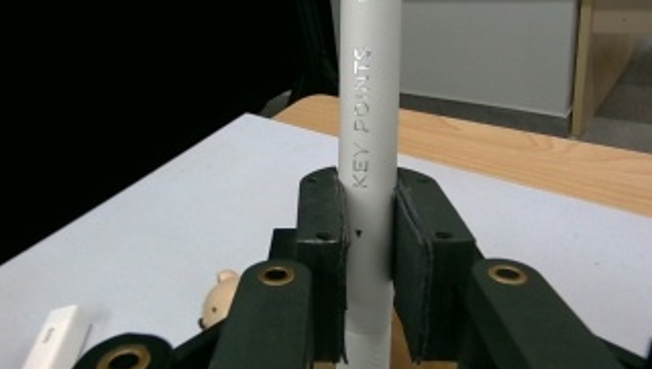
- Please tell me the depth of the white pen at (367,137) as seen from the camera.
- Its depth is about 91 mm.
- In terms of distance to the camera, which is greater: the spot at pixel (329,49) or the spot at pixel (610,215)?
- the spot at pixel (329,49)
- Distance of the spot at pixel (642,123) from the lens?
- It's roughly 1314 mm from the lens.
